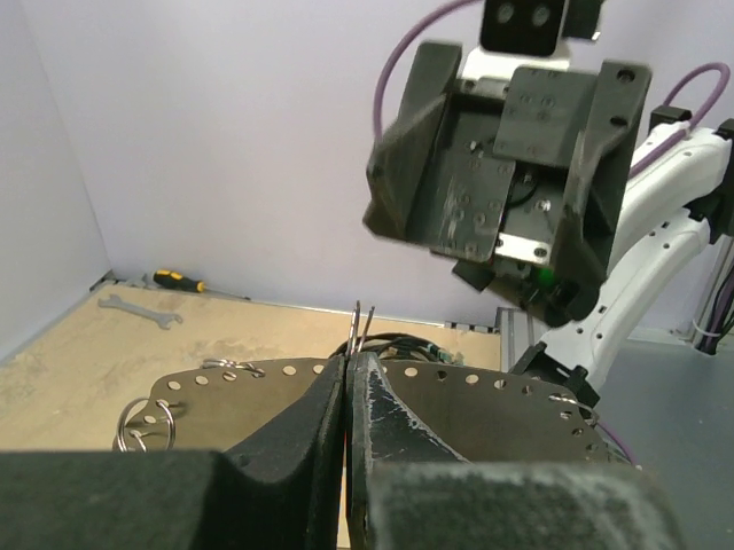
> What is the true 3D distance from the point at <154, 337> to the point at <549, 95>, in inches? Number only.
27.9
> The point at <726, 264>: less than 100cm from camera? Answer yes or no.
Yes.
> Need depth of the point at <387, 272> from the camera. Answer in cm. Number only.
81.8
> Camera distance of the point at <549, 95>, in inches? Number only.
9.1
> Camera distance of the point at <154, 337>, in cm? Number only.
77.3
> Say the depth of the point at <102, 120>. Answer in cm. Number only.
80.5
